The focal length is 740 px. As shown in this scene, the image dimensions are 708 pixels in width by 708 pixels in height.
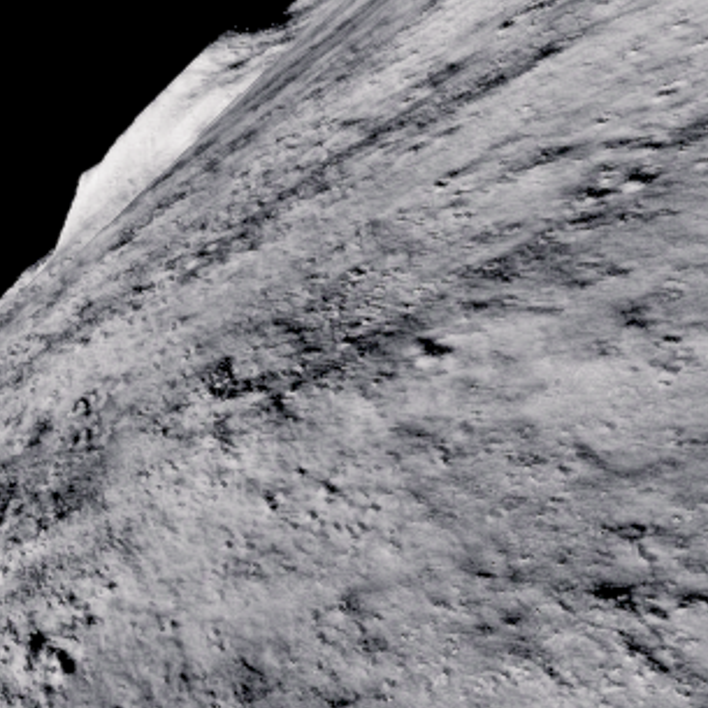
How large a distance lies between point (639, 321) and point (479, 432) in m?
3.34

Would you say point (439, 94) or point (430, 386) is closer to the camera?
point (430, 386)

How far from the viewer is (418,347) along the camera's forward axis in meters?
18.1

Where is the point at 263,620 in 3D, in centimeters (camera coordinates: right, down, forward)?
(-168, 497, 1312)

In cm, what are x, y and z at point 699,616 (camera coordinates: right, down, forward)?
(414, 323, 929)

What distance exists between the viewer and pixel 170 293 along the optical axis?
36803 mm

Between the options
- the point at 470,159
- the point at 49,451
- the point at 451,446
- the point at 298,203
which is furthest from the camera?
the point at 298,203

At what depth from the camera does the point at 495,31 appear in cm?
3453

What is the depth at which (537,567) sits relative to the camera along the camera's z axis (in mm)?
11073

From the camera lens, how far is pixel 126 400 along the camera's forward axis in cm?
2797

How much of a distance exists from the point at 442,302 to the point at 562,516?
331 inches

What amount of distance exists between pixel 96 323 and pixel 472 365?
108 feet

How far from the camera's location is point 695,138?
18.5 meters

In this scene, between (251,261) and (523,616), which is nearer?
(523,616)

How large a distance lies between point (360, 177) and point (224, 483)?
54.7ft

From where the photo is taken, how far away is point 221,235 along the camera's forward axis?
39.3m

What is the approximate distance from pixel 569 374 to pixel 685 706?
22.5 ft

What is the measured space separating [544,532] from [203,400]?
13974 mm

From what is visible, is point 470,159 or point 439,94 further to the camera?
point 439,94

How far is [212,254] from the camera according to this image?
123ft

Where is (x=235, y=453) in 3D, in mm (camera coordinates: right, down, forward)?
(-3127, 2624, 19026)

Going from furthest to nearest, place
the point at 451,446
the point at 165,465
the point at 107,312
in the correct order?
the point at 107,312 > the point at 165,465 > the point at 451,446

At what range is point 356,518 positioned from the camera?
14169 millimetres
